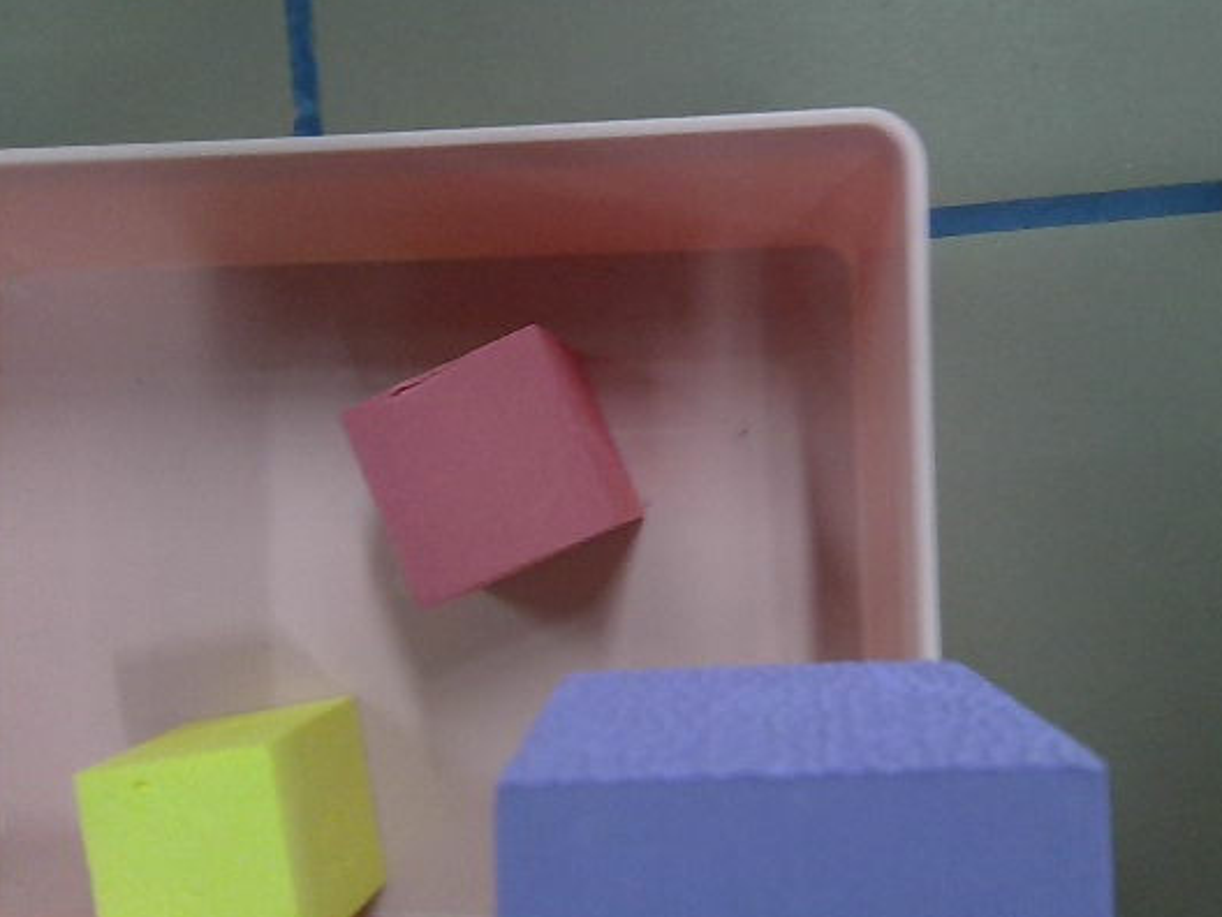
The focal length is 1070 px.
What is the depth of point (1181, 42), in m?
0.350
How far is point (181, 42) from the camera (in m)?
0.382
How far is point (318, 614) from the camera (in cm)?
36.6
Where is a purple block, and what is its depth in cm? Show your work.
Position in the image: (792, 825)
Opposite edges: (498, 825), (1107, 825)
Span in pixels = 1107 - 498 = 609 px
True span ≈ 5.7 cm
Depth = focal length × true span / span in pixels = 1070 × 5.7 / 609 = 10.0 cm
